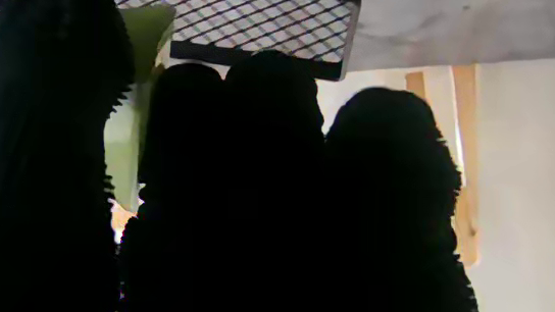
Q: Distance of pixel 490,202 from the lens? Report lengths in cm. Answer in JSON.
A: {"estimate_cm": 33.5}
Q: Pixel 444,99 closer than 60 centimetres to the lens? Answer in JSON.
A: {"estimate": true}
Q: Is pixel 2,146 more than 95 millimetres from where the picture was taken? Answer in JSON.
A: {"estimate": false}
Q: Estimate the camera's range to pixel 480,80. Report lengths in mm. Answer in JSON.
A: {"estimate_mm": 375}
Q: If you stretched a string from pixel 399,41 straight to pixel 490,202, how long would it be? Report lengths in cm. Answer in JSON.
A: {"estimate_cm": 10.9}
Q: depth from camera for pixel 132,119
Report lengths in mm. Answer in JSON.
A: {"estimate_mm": 120}
